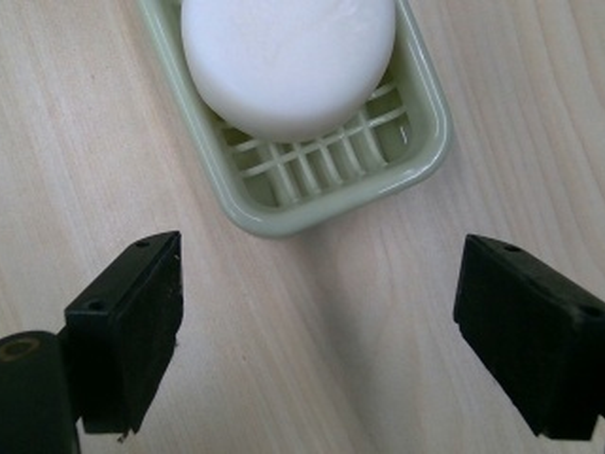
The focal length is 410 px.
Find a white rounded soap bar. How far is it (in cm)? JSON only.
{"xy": [290, 57], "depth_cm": 11.5}
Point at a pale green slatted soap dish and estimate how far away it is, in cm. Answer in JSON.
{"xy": [286, 184], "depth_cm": 15.2}
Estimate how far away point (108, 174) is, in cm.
17.1
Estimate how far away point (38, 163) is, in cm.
17.2
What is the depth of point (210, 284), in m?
0.172
